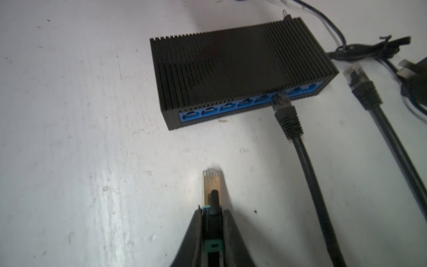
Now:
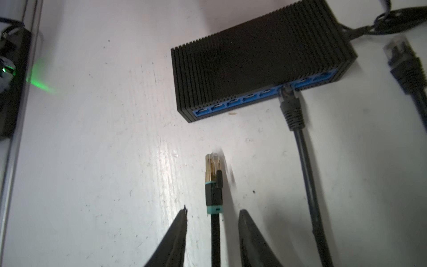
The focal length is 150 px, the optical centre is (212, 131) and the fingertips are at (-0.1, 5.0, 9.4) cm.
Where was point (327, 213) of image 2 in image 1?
[331, 225]
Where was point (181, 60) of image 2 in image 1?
[164, 53]
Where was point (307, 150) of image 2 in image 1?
[308, 159]
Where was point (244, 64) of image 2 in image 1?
[240, 66]
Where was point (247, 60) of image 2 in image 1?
[242, 63]
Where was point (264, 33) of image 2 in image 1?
[256, 40]
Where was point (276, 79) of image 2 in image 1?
[273, 85]
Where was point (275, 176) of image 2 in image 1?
[276, 190]
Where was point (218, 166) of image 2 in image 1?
[215, 185]
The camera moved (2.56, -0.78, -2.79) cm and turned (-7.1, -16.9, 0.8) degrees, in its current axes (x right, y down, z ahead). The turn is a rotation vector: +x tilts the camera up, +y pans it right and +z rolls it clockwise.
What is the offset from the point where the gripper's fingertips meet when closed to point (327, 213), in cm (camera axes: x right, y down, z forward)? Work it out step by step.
Same point in image 1: (331, 225)
Lens distortion: small
Corrected for the turn = (331, 225) rotated by (7.1, 16.9, -0.8) degrees = (414, 226)
Parallax in x = 414 - 327 = 87 px
Pixels from centre = 414 - 212 = 202 px
Depth = (focal length * move right - pixels from centre * move ahead) / parallax = (150 * 2.56 - 202 * (-2.79)) / 87 = (384 - (-563.58)) / 87 = 947.58 / 87 = 10.9 cm
Right of the camera: about 8.4 cm
Down from the camera: about 5.6 cm
Offset = (right, down, depth) - fingertips = (8.4, 5.6, 10.9) - (-0.1, 5.0, 9.4) = (8.5, 0.6, 1.5) cm
Would closing now pinch that exact spot? no
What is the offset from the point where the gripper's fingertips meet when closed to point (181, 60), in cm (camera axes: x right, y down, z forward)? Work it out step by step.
Same point in image 1: (164, 53)
Lens distortion: small
Corrected for the turn = (164, 53) rotated by (7.1, 16.9, -0.8) degrees = (207, 33)
Parallax in y = 33 - 60 = -27 px
Pixels from centre = 33 - 131 = -98 px
Depth = (focal length * move down - pixels from centre * move ahead) / parallax = (150 * (-0.78) - (-98) * (-2.79)) / (-27) = (-117 - 273.42) / (-27) = -390.42 / (-27) = 14.5 cm
Right of the camera: about -3.0 cm
Down from the camera: about -6.4 cm
Offset = (right, down, depth) - fingertips = (-3.0, -6.4, 14.5) - (-0.1, 5.0, 9.4) = (-2.9, -11.4, 5.1) cm
Would closing now pinch that exact spot? no
